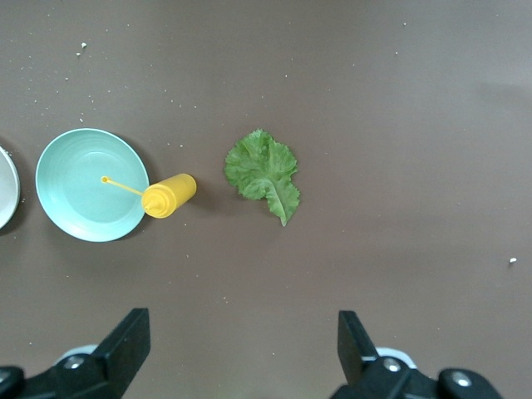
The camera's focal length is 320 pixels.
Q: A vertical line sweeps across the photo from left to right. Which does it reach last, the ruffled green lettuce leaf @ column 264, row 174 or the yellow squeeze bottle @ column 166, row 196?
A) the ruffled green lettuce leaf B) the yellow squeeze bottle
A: A)
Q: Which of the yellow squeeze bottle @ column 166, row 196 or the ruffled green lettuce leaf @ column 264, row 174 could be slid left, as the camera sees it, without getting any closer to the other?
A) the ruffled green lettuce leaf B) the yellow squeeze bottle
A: B)
